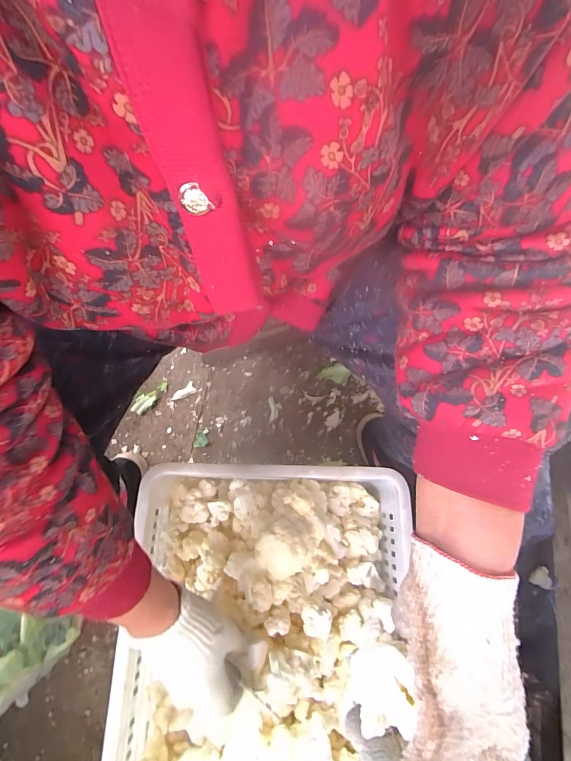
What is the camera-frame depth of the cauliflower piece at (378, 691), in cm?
25.3
